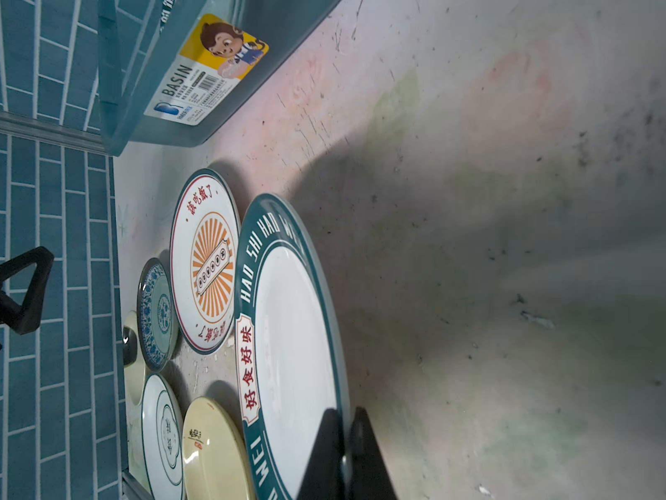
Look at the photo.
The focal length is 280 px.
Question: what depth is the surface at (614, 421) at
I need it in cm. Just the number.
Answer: 9.8

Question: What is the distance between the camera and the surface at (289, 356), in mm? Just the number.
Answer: 179

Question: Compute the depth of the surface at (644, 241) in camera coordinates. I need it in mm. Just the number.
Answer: 95

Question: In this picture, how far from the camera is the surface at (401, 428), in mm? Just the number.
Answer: 155

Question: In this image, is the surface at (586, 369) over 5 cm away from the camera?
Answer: Yes

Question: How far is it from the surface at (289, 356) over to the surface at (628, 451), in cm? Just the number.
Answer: 15.7

